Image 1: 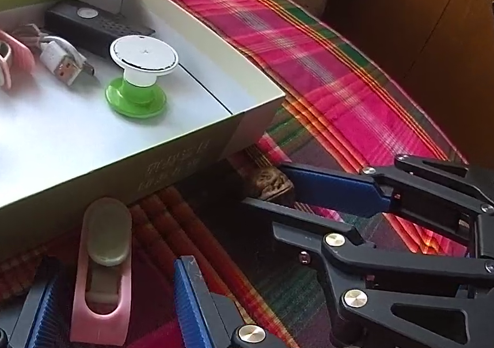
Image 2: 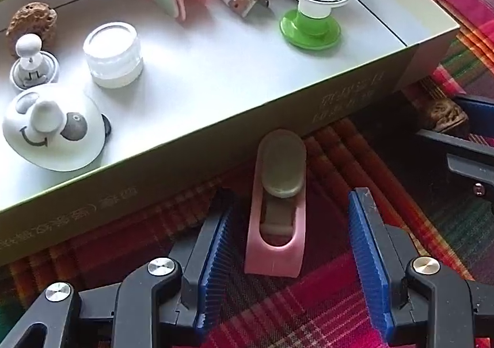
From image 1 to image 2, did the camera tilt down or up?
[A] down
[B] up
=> A
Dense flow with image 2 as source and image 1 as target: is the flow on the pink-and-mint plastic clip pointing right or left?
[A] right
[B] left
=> B
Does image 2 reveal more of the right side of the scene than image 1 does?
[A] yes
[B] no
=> B
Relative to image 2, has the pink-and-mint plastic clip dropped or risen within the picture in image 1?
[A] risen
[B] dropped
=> B
